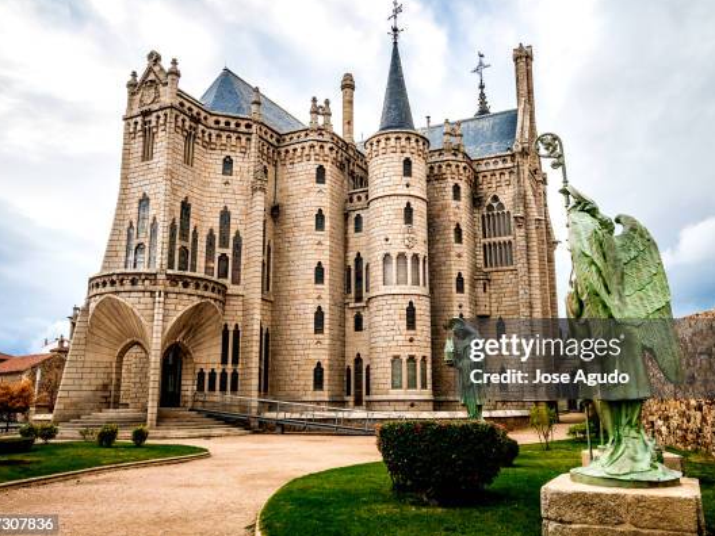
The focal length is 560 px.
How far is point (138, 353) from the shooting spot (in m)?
29.0

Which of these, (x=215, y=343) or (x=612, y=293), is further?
(x=215, y=343)

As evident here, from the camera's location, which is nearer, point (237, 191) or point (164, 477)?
point (164, 477)

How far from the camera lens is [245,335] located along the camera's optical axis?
101 feet

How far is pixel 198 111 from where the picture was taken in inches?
1268

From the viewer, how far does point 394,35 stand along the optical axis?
36.2 m

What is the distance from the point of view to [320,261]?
33484 millimetres

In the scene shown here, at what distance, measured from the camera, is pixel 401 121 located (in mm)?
33215

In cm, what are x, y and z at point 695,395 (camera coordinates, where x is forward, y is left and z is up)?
(1472, -903, -342)

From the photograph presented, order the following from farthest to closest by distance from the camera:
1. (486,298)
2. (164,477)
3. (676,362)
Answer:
(486,298)
(164,477)
(676,362)

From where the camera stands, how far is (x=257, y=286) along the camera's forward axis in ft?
102

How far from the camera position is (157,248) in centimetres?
2874

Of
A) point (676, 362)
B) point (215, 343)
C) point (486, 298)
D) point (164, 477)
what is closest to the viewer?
point (676, 362)

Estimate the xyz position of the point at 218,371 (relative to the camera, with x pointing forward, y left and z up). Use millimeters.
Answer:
(29565, 7192, -5377)

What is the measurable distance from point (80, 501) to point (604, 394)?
894cm

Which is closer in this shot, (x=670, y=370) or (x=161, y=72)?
(x=670, y=370)

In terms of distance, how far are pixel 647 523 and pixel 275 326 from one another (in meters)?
28.8

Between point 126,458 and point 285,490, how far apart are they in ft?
21.3

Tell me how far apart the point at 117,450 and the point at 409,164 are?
2165 cm

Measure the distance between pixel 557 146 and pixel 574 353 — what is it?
2851 millimetres

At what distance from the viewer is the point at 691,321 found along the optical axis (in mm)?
14448

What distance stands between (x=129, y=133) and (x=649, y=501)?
31423 millimetres

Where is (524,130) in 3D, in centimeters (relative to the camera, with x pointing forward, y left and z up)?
(3794, -1140, 937)
